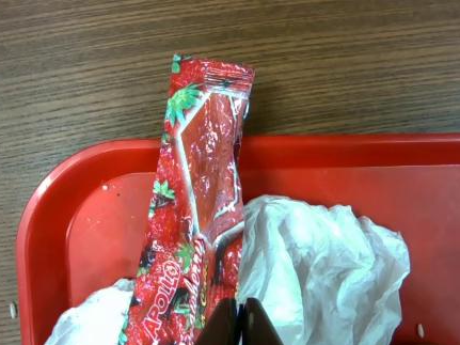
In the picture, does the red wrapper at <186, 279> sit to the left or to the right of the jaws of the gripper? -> Left.
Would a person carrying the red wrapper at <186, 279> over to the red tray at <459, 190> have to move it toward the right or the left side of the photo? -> Right.
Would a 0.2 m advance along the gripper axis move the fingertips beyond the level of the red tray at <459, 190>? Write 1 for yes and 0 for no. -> 1
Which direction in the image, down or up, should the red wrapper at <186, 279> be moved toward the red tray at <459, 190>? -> Up.
